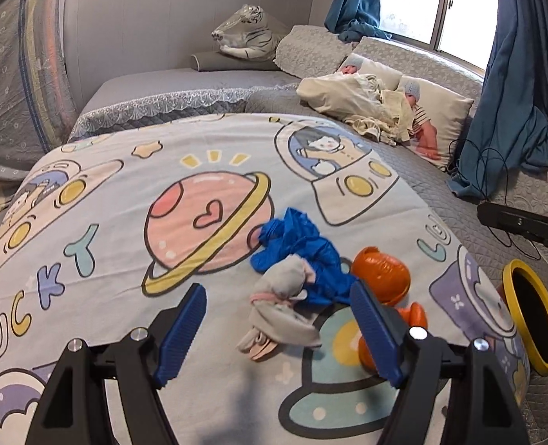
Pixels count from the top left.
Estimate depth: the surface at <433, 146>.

32.3 in

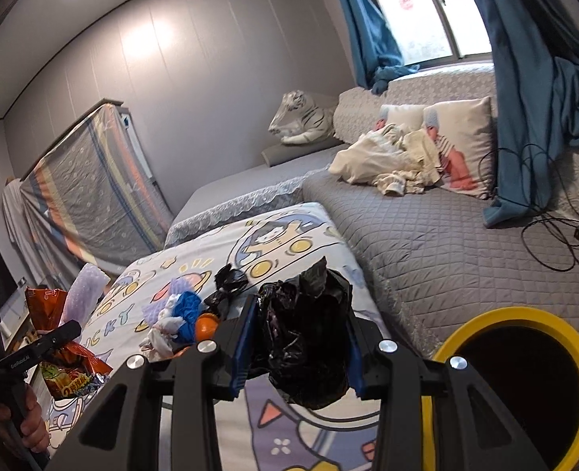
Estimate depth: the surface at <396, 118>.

41.9 in

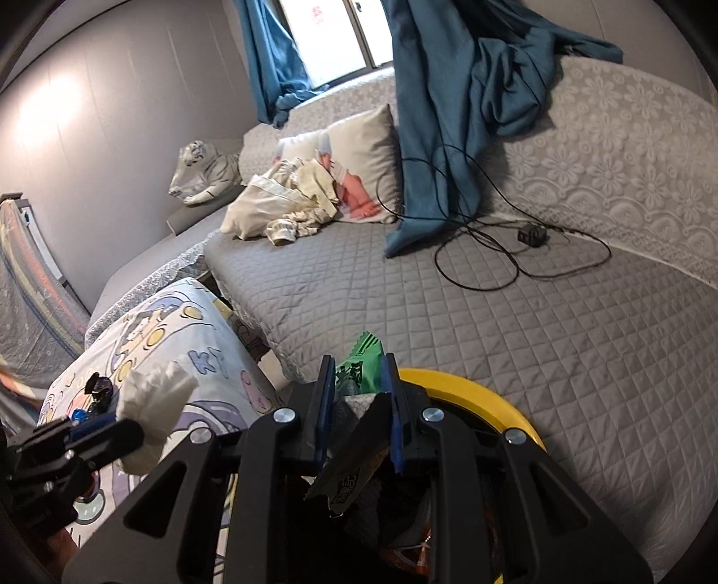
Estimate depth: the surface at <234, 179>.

75.4 in

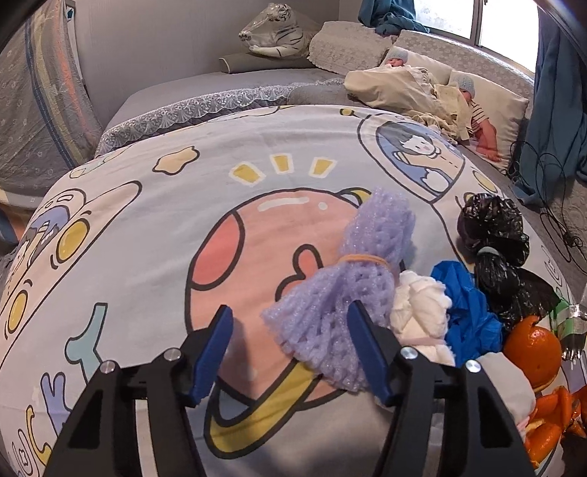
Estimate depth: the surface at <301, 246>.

6.3 in

